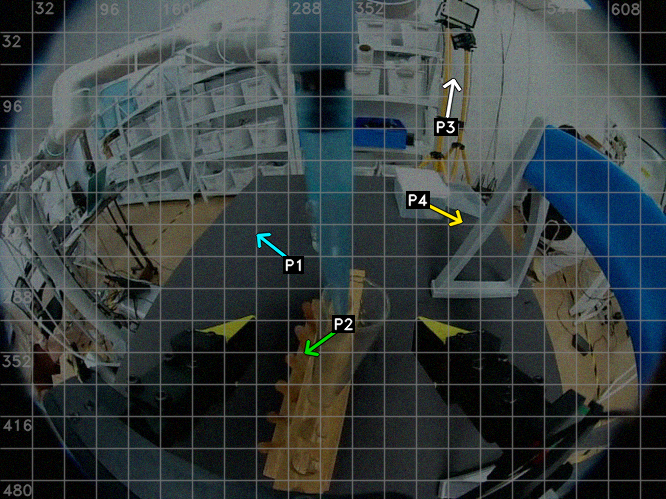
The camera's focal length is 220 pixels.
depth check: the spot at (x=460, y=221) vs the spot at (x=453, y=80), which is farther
spot at (x=453, y=80)

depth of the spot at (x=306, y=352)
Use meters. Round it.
0.23

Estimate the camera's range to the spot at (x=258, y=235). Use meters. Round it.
0.43

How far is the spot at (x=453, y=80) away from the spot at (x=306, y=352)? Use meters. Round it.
2.36

